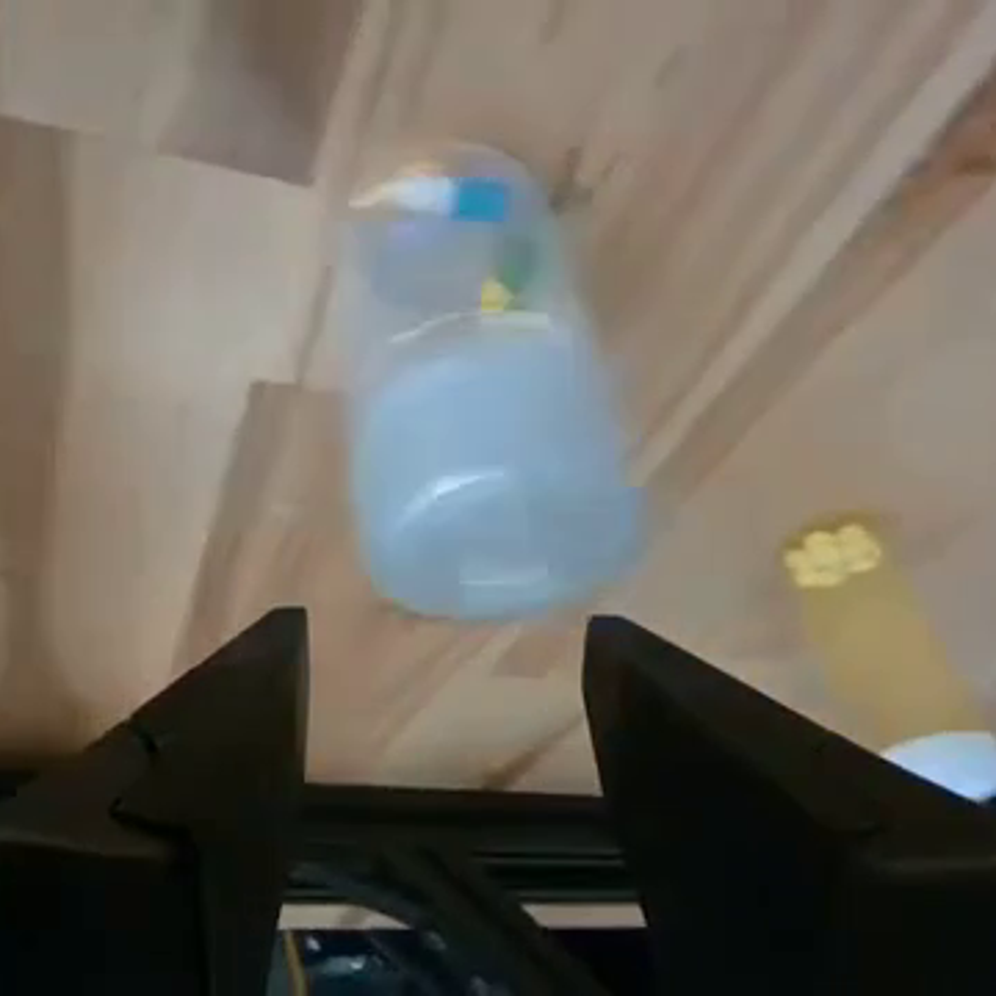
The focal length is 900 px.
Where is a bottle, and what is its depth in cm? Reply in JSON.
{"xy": [474, 455], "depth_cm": 9.7}
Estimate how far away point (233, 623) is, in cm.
21.9
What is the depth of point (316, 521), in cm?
19.2
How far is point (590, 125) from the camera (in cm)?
12.9
